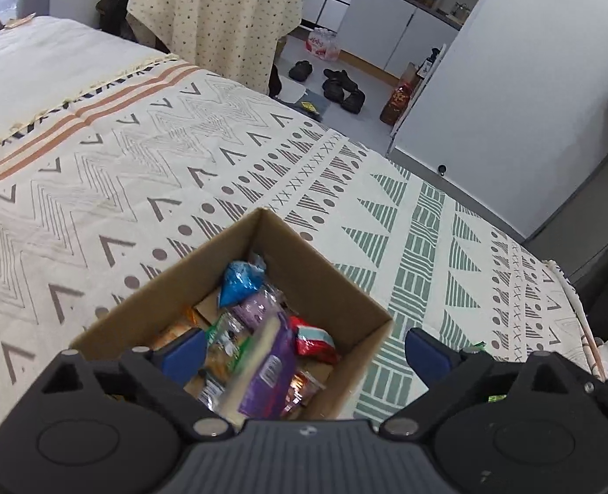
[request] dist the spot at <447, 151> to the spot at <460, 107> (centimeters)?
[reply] 24.4
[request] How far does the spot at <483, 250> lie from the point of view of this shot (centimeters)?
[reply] 54.0
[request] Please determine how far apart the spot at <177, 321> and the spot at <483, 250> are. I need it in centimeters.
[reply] 52.4
